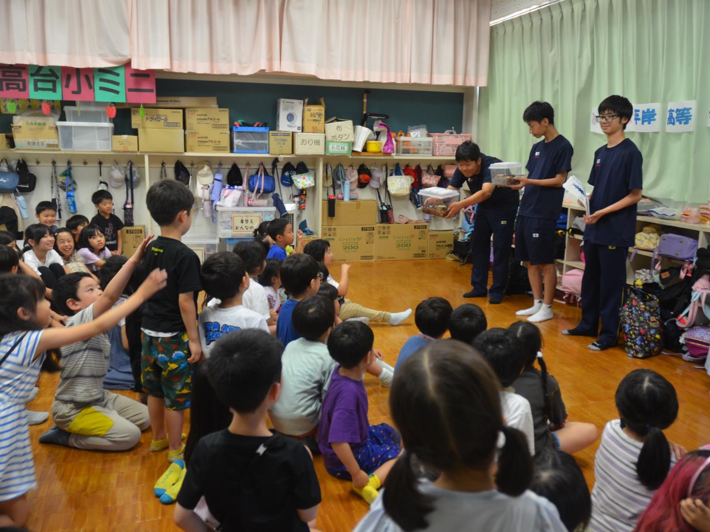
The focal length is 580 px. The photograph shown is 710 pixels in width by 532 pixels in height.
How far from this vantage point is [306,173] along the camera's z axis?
21.5ft

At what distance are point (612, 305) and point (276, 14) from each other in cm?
429

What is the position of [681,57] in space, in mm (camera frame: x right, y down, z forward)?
(2374, -1522, 4168)

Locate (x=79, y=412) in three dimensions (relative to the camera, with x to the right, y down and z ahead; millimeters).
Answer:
(-1177, 626, 2496)

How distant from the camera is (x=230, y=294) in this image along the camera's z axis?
7.61 ft

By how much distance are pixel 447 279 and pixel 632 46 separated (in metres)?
2.56

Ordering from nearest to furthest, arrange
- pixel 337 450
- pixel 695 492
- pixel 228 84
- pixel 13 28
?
pixel 695 492, pixel 337 450, pixel 13 28, pixel 228 84

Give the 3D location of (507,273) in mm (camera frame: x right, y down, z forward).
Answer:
(1309, 62, 4954)

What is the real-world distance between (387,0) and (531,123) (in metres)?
2.76

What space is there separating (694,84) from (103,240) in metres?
4.42

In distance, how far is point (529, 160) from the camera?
4593 mm

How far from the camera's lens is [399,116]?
22.5 ft

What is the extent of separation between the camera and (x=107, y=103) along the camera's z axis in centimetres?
575

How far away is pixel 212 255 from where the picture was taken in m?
2.37

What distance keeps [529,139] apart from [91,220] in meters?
4.41

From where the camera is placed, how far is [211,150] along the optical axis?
19.8ft

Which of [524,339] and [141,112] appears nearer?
[524,339]

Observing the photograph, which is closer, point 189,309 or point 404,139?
point 189,309

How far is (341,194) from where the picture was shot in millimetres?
6727

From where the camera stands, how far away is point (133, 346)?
108 inches

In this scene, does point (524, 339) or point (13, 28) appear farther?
point (13, 28)

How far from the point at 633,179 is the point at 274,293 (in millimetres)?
2331

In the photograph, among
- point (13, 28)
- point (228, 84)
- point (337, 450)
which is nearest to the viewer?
point (337, 450)
